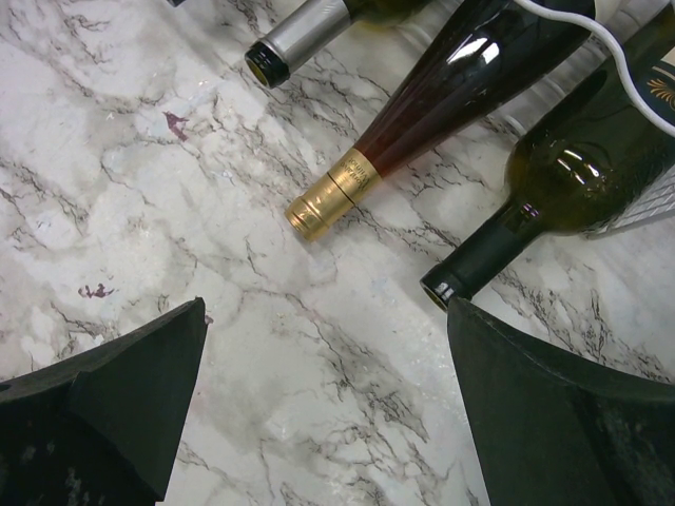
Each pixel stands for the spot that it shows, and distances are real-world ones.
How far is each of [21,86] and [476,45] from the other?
1.094 ft

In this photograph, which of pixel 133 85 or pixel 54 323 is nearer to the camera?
pixel 54 323

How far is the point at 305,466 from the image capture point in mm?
274

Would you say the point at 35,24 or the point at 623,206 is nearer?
the point at 623,206

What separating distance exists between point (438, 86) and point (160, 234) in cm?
21.4

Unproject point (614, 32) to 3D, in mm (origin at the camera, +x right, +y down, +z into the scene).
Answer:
(197, -161, 294)

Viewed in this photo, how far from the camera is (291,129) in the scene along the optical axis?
1.003 ft

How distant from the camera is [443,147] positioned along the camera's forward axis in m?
0.302

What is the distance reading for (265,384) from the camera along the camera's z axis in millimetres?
281

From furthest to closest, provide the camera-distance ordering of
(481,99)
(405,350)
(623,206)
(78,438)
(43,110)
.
(43,110), (405,350), (481,99), (623,206), (78,438)

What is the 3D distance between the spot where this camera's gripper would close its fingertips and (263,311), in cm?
14.8

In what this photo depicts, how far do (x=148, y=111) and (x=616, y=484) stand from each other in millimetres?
342

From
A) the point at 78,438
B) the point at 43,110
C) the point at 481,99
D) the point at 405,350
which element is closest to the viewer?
the point at 78,438

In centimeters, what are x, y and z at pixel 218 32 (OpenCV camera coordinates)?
(-9.4, -17.3, 31.7)

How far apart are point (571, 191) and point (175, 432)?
227 millimetres

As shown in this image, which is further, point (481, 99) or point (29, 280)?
point (29, 280)

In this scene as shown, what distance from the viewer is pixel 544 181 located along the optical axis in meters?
0.236

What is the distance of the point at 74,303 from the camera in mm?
291

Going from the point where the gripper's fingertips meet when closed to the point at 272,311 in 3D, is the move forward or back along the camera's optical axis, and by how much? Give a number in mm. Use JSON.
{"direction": "forward", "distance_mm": 139}

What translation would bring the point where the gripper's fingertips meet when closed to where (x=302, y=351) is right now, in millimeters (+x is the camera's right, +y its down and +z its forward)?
(-21, 46, 135)

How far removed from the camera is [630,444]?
0.181 ft

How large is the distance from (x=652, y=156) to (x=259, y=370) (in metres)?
0.269

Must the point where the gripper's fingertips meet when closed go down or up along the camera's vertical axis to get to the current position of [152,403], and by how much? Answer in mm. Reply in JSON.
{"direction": "down", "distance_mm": 19}

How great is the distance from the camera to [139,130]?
0.307 metres

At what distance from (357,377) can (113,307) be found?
178 mm

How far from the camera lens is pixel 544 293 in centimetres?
28.7

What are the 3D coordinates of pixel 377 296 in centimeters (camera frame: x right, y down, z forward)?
(2.5, 2.8, 28.8)
